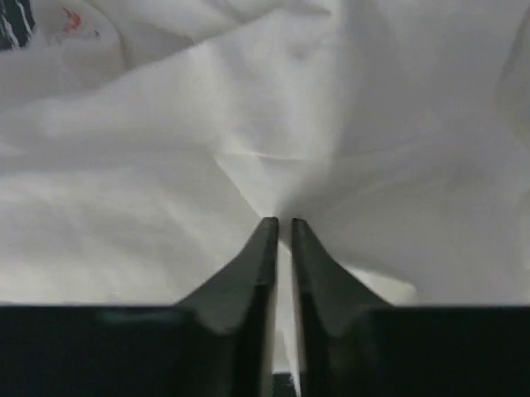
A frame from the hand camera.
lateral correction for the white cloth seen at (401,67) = right
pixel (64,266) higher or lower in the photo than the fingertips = lower
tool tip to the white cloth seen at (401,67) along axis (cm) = 5.4
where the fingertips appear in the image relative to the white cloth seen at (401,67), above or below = below
